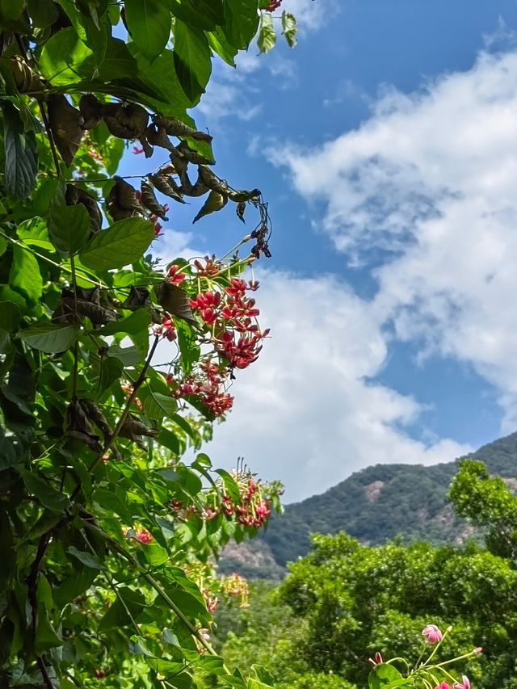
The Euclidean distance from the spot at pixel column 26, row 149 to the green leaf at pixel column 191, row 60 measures 177 millimetres.
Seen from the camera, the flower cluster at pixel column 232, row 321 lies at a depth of 1302 millimetres.
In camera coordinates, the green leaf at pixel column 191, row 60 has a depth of 955 millimetres.
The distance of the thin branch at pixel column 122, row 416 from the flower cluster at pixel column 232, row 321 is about 251 millimetres.
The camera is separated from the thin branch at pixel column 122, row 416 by 1105 millimetres.
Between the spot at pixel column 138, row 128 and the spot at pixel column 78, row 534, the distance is 451 millimetres.
